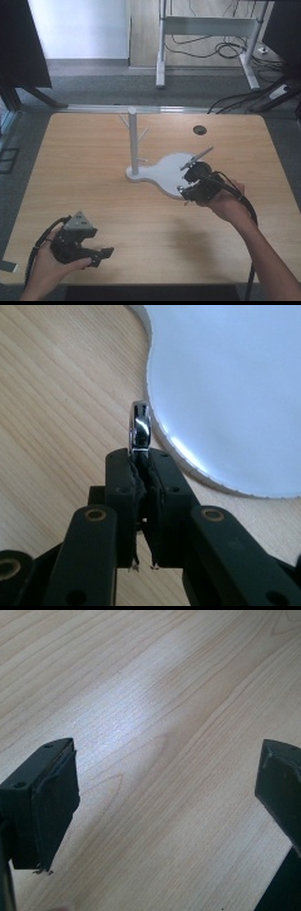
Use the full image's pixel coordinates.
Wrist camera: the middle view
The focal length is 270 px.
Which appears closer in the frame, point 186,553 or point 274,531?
point 186,553

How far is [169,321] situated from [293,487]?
14.6cm

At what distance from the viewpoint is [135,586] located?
0.604ft

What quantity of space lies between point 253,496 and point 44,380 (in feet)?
0.567

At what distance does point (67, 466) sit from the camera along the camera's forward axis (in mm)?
193

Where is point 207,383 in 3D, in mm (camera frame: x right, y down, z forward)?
(40, -52, 202)

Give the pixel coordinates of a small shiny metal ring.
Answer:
[139, 428]

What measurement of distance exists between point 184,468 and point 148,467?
0.102 metres

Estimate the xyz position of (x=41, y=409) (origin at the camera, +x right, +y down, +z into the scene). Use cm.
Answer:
(-8.2, -3.5, 19.8)

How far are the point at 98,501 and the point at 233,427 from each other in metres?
0.138

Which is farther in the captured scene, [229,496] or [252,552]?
[229,496]

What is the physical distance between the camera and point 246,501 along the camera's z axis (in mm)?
203

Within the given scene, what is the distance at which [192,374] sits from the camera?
0.202 meters

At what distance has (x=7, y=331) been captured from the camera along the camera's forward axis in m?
0.206

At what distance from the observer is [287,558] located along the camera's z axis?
19.9cm

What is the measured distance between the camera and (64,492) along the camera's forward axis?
189 mm

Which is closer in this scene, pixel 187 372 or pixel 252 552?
pixel 252 552

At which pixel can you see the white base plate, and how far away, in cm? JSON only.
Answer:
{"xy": [262, 385], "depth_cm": 20.7}

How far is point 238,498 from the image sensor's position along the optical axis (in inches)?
7.97
